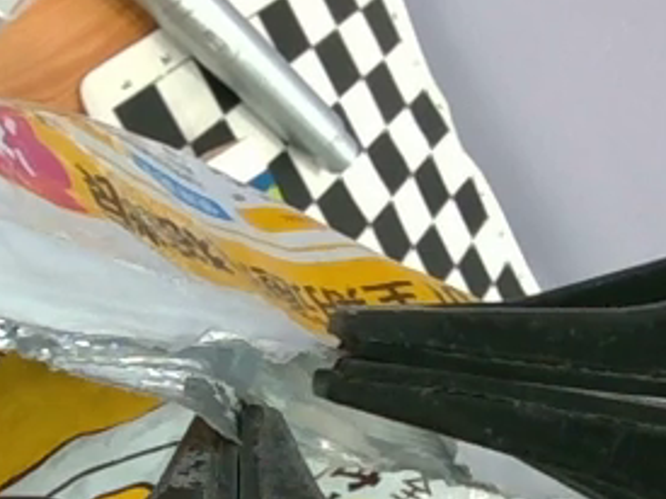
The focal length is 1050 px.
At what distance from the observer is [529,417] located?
0.127 m

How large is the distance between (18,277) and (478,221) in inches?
26.76

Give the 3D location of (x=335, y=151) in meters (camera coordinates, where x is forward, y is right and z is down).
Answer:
(0.623, 0.000, -0.057)

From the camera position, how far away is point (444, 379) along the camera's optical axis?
5.31 inches

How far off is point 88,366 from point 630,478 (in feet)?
0.217

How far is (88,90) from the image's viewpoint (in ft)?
1.648

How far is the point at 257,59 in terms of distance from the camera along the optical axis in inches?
22.32

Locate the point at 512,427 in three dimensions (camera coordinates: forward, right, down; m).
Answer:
(0.128, 0.021, 0.022)

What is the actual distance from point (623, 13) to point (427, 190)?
0.178 m

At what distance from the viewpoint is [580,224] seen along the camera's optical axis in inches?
32.90

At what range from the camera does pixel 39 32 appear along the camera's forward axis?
0.486m

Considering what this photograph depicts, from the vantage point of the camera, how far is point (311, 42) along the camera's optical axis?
2.188ft

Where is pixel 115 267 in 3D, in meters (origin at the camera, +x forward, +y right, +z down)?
(0.134, -0.028, 0.002)

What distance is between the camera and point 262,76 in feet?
1.879

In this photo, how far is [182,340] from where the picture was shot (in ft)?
0.442
